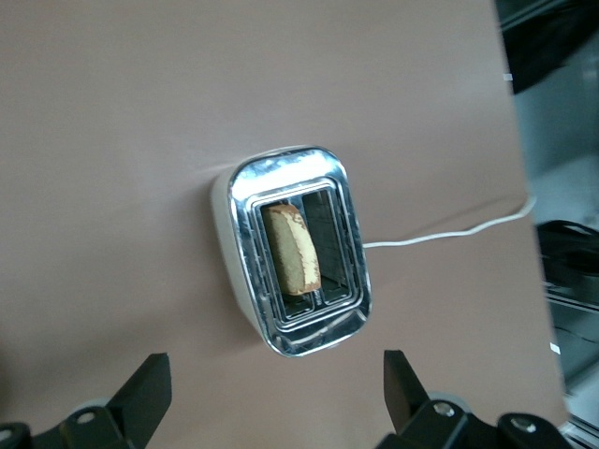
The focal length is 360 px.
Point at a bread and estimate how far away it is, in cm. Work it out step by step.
Location: (290, 240)
Endpoints: (281, 205), (303, 293)
Apparent size = sqrt((303 - 281)**2 + (293 - 205)**2) = 91 px
Real size ~ 10.0 cm
Depth = focal length * real size / apparent size = 360 * 10.0 / 91 = 39.6 cm
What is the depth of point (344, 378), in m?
0.665
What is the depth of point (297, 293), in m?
0.420
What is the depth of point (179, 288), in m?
0.554
